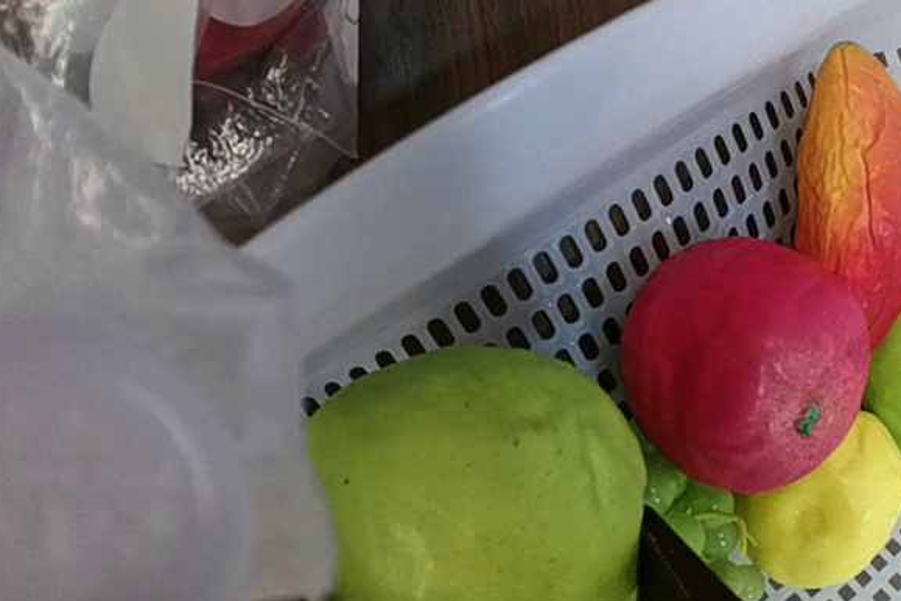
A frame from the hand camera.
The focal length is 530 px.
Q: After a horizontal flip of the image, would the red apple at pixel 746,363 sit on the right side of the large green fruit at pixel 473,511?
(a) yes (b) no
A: b
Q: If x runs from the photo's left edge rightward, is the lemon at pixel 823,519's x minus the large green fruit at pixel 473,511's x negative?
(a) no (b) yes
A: a
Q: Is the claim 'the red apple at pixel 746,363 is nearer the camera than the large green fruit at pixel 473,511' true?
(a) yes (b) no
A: b
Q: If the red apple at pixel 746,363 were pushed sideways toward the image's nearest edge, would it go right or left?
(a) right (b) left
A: a
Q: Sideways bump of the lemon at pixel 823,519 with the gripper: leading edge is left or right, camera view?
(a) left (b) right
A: b
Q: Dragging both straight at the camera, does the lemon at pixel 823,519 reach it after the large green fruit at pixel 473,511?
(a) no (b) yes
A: b
